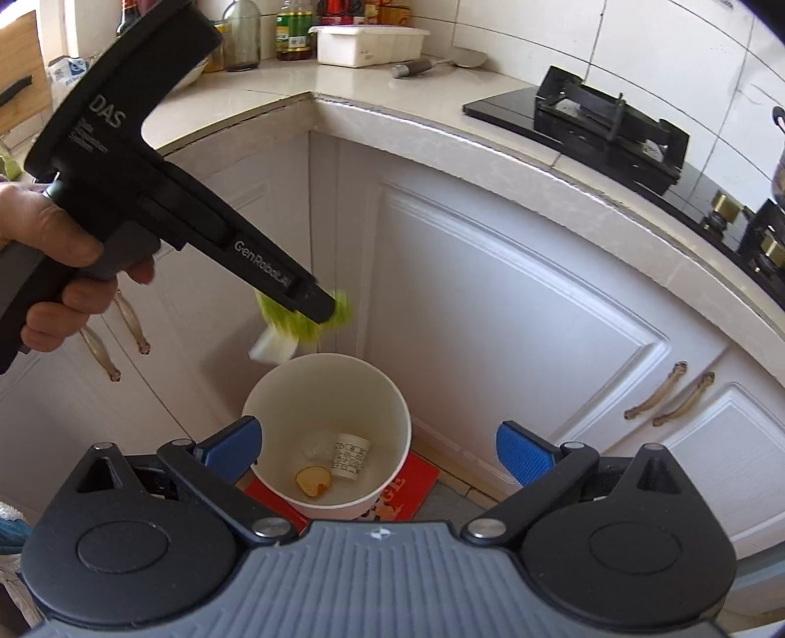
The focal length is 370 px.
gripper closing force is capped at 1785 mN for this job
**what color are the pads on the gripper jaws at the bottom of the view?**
blue

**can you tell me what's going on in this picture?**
a hand holds a black gripper tool with something leafy and green at its tip, above an open round bin by some cabinets.

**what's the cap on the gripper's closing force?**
the closing force is capped at 1785 mN.

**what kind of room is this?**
a kitchen

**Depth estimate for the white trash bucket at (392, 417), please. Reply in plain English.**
Depth: 0.574 metres.

